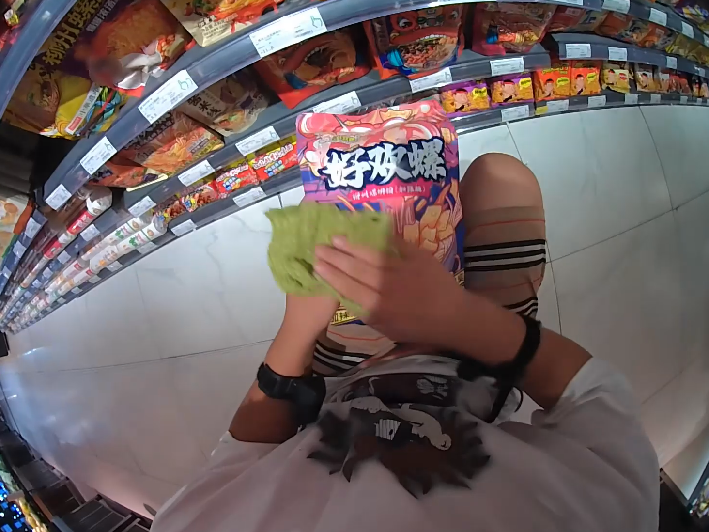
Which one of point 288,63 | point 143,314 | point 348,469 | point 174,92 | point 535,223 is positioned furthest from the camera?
point 143,314

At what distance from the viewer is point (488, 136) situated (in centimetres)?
82.0

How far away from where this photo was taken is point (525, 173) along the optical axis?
38.6 centimetres

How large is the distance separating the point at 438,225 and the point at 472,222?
0.107 metres

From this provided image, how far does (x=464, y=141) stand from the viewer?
83.8 cm

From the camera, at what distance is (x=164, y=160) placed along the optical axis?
0.525 meters

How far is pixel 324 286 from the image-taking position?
12.21 inches

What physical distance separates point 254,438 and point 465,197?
0.440 meters

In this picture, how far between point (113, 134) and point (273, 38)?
30.7 cm

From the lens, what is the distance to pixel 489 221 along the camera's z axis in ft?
1.273

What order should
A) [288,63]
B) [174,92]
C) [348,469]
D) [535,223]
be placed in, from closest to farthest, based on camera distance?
[348,469] → [174,92] → [535,223] → [288,63]

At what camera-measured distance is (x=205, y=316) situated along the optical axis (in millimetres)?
1012

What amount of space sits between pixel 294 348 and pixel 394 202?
200mm

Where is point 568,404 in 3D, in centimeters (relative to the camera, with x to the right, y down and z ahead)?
(24.9, 15.6, 24.7)

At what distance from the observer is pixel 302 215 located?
30.5 cm

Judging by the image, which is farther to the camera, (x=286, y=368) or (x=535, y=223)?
(x=535, y=223)

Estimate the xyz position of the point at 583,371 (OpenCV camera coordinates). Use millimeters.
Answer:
(272, 121, 255)

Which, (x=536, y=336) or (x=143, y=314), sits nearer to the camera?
(x=536, y=336)

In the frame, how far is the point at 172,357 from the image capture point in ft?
3.550

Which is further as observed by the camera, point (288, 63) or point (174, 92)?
point (288, 63)

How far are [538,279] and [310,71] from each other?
0.532 metres

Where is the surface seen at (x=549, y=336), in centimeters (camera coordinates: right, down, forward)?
(22.7, 8.0, 28.2)

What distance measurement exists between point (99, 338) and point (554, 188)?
2169 millimetres
